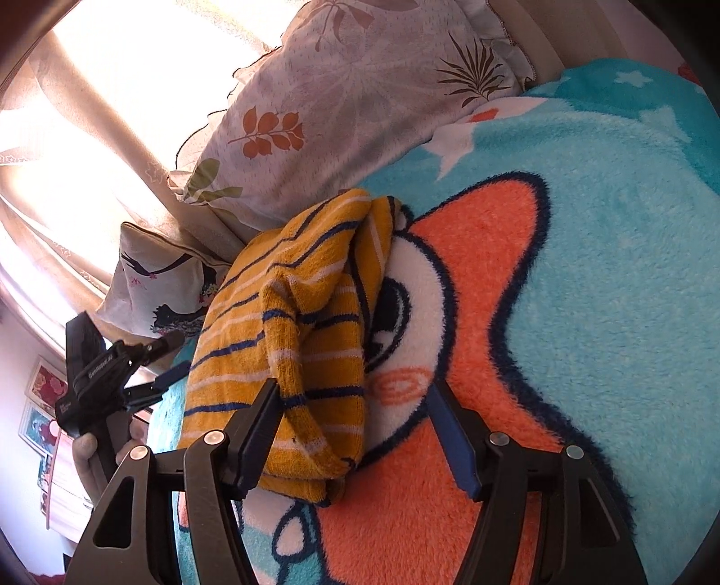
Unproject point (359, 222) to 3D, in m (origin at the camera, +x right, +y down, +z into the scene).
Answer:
(0.003, -0.060, 0.185)

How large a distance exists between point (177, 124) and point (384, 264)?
14.78 inches

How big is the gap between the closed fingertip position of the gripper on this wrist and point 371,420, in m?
0.024

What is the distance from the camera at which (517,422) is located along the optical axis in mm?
85

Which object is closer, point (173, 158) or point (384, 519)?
point (384, 519)

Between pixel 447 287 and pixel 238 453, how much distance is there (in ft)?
0.422

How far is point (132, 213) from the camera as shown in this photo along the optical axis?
1.237ft

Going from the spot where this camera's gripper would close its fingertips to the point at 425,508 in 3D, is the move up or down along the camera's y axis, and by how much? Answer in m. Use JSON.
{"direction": "down", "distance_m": 0.046}

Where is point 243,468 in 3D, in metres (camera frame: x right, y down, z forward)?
(-0.032, 0.046, 0.065)

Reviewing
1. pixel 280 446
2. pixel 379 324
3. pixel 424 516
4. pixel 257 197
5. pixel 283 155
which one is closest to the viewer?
pixel 424 516

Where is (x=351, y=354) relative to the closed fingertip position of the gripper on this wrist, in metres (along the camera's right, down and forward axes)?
(-0.003, -0.014, 0.006)

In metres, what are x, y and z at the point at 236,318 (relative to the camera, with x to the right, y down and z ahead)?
(-0.083, 0.007, 0.181)

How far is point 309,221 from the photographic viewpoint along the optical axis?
7.55 inches

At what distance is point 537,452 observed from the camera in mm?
64

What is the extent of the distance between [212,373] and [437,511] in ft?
0.548

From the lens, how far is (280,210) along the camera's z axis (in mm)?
353

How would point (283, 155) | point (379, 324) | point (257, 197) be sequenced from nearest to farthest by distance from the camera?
point (379, 324)
point (283, 155)
point (257, 197)

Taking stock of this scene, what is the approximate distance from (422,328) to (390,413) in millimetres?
48

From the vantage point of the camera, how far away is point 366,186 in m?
0.295

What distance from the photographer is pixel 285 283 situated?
135 millimetres

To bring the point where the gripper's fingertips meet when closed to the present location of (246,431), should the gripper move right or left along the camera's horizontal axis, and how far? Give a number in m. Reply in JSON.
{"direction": "left", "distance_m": 0.036}

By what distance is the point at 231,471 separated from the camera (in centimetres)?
6.3

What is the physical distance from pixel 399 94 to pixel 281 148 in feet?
0.469

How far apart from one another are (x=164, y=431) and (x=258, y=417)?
54.6 centimetres

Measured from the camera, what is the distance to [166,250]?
1.238 ft

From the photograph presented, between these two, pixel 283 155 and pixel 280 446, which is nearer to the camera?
pixel 280 446
